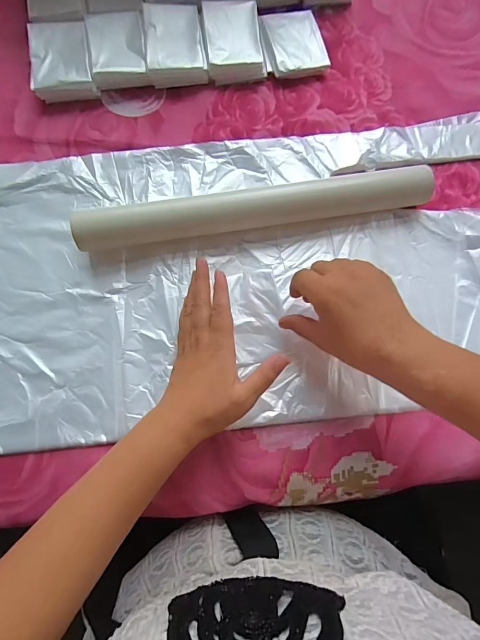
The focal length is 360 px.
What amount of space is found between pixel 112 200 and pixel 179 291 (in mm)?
127

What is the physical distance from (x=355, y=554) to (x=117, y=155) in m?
0.461

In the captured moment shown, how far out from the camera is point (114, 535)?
266 mm

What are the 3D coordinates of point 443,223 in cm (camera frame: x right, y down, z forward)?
(21.4, -10.2, 38.3)

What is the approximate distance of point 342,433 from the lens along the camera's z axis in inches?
13.72

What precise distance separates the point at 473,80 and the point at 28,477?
2.128 feet

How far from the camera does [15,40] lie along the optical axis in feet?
1.433

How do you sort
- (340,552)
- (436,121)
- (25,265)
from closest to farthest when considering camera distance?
(340,552) → (25,265) → (436,121)

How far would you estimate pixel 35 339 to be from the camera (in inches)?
14.15

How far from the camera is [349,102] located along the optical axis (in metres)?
0.421

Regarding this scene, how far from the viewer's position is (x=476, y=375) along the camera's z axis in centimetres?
24.7

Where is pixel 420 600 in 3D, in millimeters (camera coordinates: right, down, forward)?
(124, 193, 249)

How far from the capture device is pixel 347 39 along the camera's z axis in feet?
1.446

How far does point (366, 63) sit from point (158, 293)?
0.369 metres

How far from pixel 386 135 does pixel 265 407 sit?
0.323 meters

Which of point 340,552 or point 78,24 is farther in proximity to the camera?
point 78,24

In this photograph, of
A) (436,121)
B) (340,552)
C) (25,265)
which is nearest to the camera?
(340,552)

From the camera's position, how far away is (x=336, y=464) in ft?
1.127

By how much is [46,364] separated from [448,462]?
39.4 cm

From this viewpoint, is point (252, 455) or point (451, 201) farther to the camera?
point (451, 201)

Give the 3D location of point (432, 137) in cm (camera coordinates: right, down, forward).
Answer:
(21.5, -20.4, 40.7)

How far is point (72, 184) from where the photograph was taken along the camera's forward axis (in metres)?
0.390
